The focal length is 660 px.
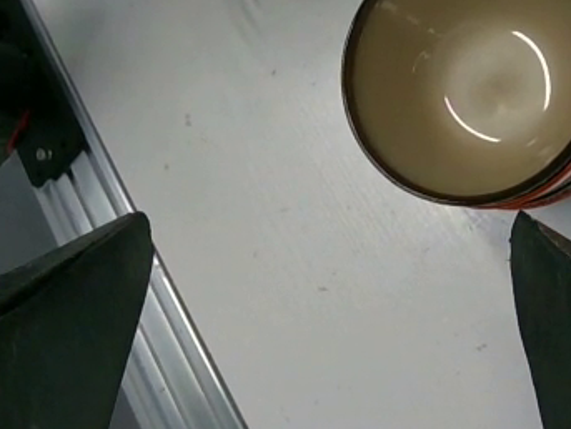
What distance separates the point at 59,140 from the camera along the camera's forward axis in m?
0.57

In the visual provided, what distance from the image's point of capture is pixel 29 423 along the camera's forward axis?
0.334ft

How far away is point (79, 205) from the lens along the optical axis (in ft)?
1.85

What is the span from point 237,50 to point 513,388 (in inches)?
11.26

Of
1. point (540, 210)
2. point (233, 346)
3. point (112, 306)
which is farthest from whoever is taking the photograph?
point (233, 346)

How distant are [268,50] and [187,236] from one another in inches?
5.94

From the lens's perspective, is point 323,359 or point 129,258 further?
point 323,359

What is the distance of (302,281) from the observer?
0.44m

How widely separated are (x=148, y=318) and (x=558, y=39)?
0.37 m

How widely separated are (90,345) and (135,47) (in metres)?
0.44

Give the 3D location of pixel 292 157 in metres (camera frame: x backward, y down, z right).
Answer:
(-0.441, -0.039, 0.005)

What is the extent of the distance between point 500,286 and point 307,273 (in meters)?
0.13

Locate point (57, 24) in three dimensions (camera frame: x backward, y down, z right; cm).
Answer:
(-58.0, -16.7, -19.9)

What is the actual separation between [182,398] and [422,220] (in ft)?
0.77

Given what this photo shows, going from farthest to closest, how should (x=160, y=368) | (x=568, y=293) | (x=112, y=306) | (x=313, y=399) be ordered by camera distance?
(x=160, y=368) > (x=313, y=399) > (x=112, y=306) > (x=568, y=293)

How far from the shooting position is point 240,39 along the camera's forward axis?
0.46 metres

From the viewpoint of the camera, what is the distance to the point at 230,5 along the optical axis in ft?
1.53

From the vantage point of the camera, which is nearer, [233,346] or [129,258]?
[129,258]

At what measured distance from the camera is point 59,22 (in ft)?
1.90

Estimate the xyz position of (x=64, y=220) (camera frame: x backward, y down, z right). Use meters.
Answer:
(-0.576, 0.004, -0.186)

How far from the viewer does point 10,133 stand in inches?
23.63

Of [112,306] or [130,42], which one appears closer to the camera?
[112,306]

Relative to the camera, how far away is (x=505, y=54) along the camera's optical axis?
0.29 m
